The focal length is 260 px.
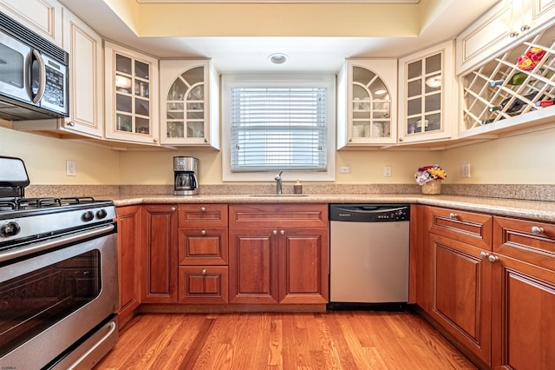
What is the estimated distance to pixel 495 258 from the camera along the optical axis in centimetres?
124

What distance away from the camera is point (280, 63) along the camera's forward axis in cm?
234

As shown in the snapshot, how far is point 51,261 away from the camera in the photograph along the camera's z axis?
3.75 ft

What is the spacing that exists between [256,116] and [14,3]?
5.71 feet

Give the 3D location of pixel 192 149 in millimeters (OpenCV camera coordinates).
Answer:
(-832, -342, 2512)

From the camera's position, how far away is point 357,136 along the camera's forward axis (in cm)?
228

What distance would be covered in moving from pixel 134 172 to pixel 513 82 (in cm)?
303

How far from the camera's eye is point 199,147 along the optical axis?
2396 mm

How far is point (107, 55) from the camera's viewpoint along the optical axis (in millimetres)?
1948

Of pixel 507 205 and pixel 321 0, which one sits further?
pixel 321 0

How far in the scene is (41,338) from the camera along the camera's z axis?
1.09 m

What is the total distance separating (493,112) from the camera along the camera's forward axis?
169 centimetres

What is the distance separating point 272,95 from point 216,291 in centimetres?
189

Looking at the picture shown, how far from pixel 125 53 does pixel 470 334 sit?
2.98 metres

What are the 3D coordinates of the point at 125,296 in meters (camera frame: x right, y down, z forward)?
(-1.05, 0.77, 1.78)

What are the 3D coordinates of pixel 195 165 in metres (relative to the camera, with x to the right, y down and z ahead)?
(-0.75, -0.18, 2.35)

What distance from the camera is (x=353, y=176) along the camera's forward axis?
2590 mm

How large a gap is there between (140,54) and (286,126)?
140 cm

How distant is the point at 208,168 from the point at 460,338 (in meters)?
2.30

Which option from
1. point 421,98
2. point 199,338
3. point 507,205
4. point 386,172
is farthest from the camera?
point 386,172

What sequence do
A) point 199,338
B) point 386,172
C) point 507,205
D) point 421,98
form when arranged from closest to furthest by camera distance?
point 507,205, point 199,338, point 421,98, point 386,172

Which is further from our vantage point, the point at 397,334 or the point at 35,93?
the point at 397,334

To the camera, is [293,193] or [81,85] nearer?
[81,85]
